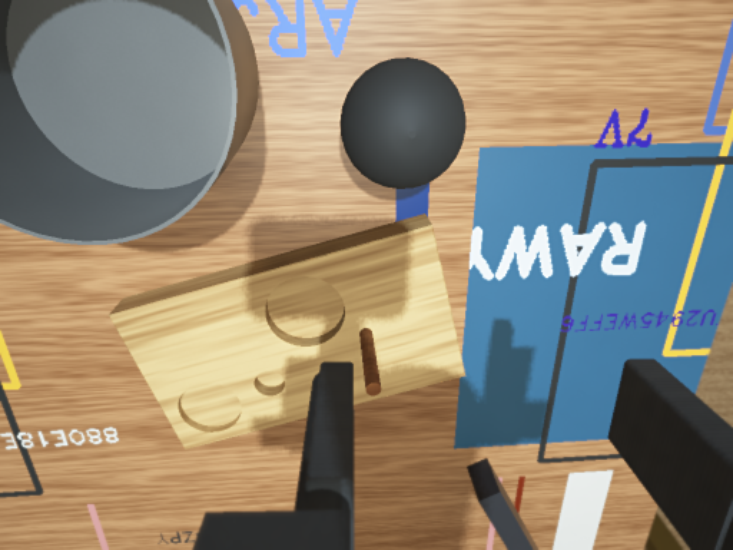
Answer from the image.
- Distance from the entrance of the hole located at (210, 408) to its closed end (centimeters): 0.4 centimetres
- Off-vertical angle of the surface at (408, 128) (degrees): 83 degrees
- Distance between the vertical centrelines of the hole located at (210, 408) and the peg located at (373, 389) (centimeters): 7.8 centimetres
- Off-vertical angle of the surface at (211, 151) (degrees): 90 degrees
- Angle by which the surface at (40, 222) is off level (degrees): 89 degrees
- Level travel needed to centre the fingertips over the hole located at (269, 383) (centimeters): 8.4 centimetres
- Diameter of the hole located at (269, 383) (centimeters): 1.3 centimetres
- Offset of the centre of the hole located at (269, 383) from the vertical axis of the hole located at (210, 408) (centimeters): 3.0 centimetres
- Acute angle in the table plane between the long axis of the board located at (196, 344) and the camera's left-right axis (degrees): 15 degrees
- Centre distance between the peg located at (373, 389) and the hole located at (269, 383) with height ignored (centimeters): 4.8 centimetres
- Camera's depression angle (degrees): 66 degrees
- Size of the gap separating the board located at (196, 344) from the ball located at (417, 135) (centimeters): 1.9 centimetres
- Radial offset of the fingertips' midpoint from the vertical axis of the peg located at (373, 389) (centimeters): 3.7 centimetres
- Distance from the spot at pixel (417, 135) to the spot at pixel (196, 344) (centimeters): 12.4 centimetres
